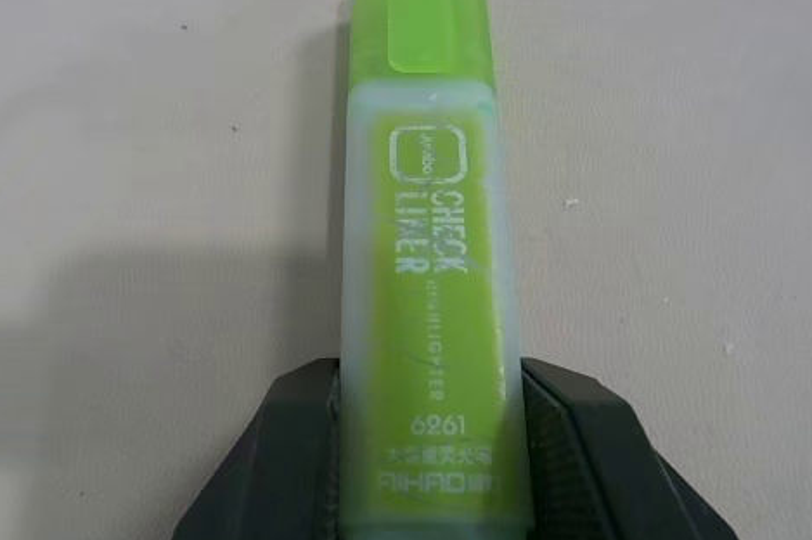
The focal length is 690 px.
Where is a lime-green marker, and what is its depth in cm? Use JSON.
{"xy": [437, 492], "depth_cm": 8.2}
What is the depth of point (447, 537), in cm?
8.1
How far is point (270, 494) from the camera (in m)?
0.07
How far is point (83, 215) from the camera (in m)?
0.12
